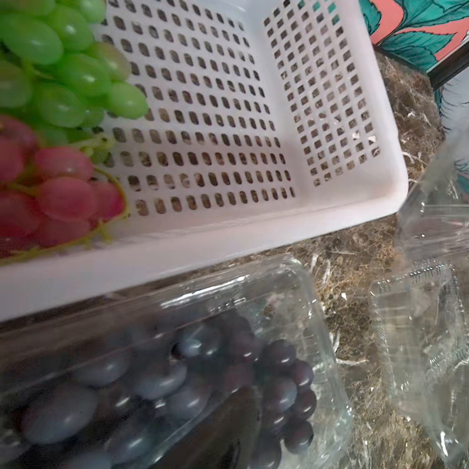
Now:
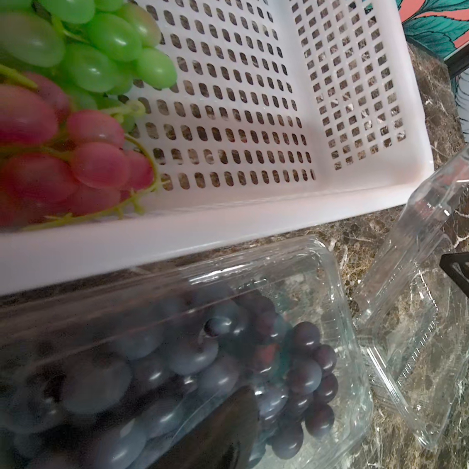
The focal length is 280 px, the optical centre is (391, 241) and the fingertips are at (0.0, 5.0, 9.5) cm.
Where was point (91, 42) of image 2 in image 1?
[61, 80]
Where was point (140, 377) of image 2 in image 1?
[106, 404]
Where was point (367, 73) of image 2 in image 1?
[341, 92]
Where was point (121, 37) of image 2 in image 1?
[89, 73]
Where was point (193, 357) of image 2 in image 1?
[160, 382]
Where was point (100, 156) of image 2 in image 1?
[66, 190]
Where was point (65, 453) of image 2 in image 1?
out of view
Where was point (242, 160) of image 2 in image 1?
[219, 182]
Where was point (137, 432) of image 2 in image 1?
[102, 459]
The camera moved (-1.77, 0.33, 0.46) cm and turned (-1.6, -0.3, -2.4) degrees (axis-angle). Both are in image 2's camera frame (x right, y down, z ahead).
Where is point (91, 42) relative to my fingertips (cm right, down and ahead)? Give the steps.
In image 1: (61, 80)
Lens distortion: small
Corrected for the turn = (61, 80) rotated by (1.6, 0.3, 2.4) degrees = (66, 57)
Disparity in x = 66 − 91 = -25 px
Pixels from centre = 66 − 391 = -325 px
Depth = (focal length × move right − pixels from centre × move ahead) ÷ disparity = (280 × (-1.77) − (-325) × 0.46) ÷ (-25) = (-495.6 − (-149.5)) ÷ (-25) = -346.1 ÷ (-25) = 13.8 cm
Right of the camera ≈ -14.9 cm
Down from the camera ≈ -9.3 cm
Offset = (right, down, depth) − fingertips = (-14.9, -9.3, 13.8) − (0.0, 5.0, 9.5) = (-14.9, -14.3, 4.3) cm
Is that point where the fingertips would close? no
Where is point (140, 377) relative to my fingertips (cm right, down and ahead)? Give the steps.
In image 1: (106, 404)
Lens distortion: small
Corrected for the turn = (106, 404) rotated by (1.6, 0.3, 2.4) degrees = (107, 381)
Disparity in x = 107 − 140 = -33 px
Pixels from centre = 107 − 391 = -284 px
Depth = (focal length × move right − pixels from centre × move ahead) ÷ disparity = (280 × (-1.77) − (-284) × 0.46) ÷ (-33) = (-495.6 − (-130.64)) ÷ (-33) = -364.96 ÷ (-33) = 11.1 cm
Right of the camera ≈ -10.0 cm
Down from the camera ≈ 5.1 cm
Offset = (right, down, depth) − fingertips = (-10.0, 5.1, 11.1) − (0.0, 5.0, 9.5) = (-10.0, 0.1, 1.6) cm
Is that point where the fingertips would close? no
